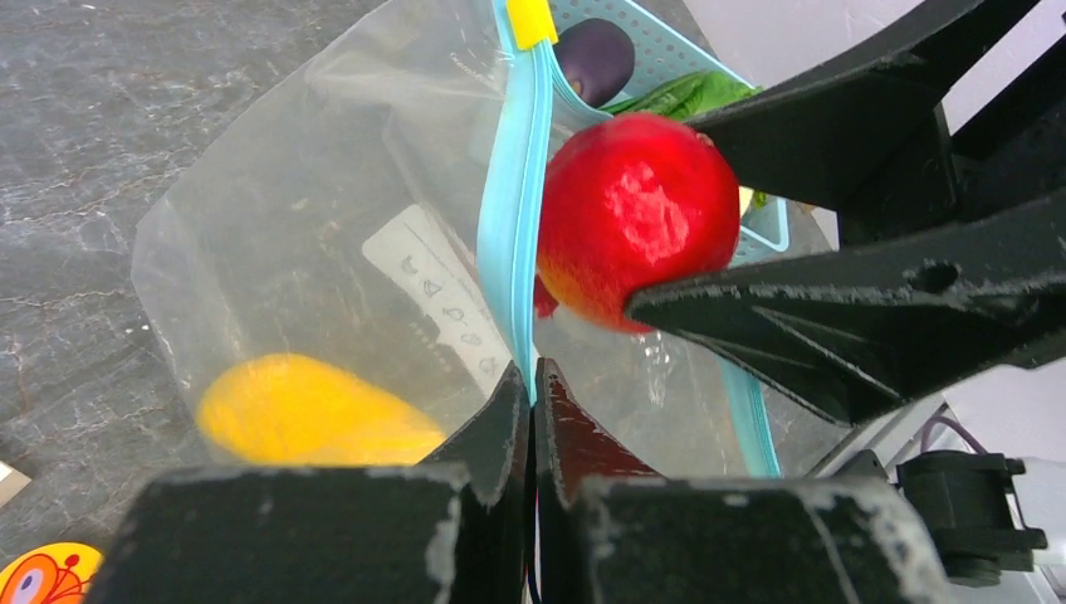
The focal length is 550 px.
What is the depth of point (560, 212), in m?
0.171
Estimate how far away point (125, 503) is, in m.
0.261
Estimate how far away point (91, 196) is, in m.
0.305
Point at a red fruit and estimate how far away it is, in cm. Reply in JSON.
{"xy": [641, 194], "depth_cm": 16.1}
